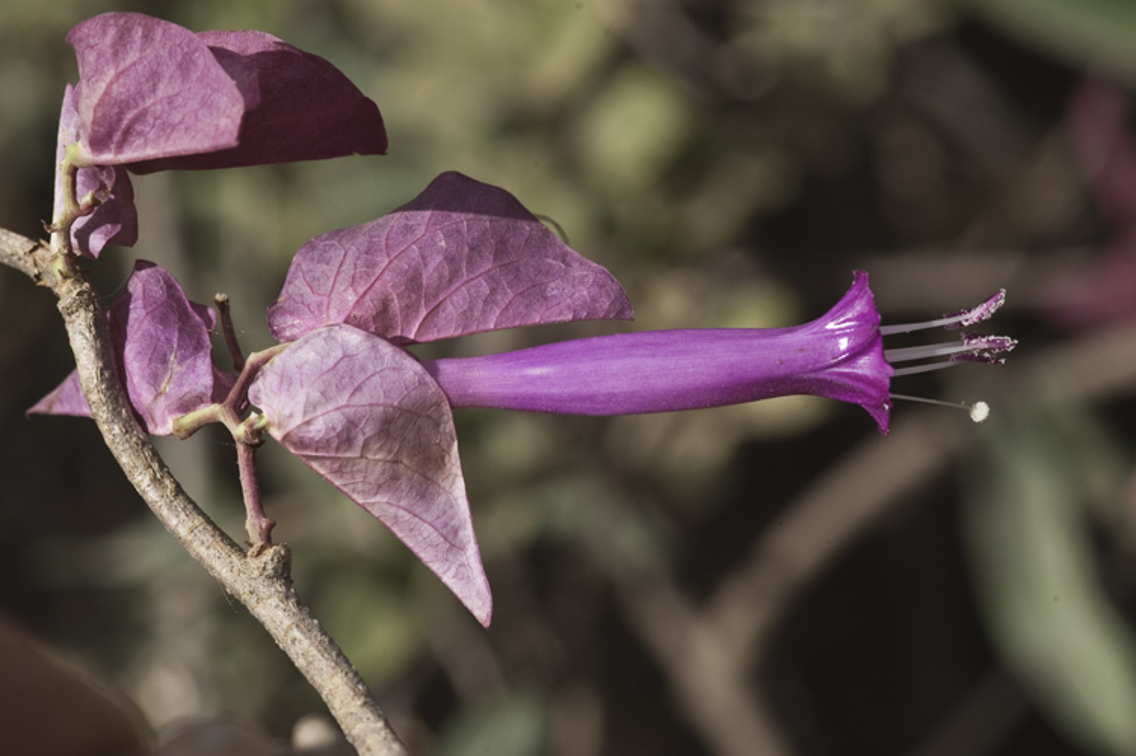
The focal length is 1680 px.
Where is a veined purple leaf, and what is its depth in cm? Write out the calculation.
Pixel: (444, 272)
Opposite edges: (287, 278), (605, 269)
Span in pixels = √((605 − 287)² + (278 − 269)²) = 318 px
Physical span ≈ 2.4 cm
Distance from the camera = focal length × physical span / span in pixels = 1680 × 2.4 / 318 = 12.7 cm
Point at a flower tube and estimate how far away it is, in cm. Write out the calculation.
Pixel: (709, 363)
Opposite edges: (441, 386), (1008, 340)
Span in pixels = √((1008 − 441)² + (386 − 340)²) = 569 px
Physical span ≈ 4.3 cm
Distance from the camera = focal length × physical span / span in pixels = 1680 × 4.3 / 569 = 12.7 cm
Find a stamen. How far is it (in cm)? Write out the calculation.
Pixel: (956, 351)
Opposite edges: (884, 357), (1017, 343)
Span in pixels = √((1017 − 884)² + (357 − 343)²) = 134 px
Physical span ≈ 1.1 cm
Distance from the camera = focal length × physical span / span in pixels = 1680 × 1.1 / 134 = 13.8 cm
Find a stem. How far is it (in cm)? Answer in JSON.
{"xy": [253, 496], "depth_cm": 11.9}
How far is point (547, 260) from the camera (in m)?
0.126
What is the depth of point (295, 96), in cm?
12.2
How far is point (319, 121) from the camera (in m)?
0.123
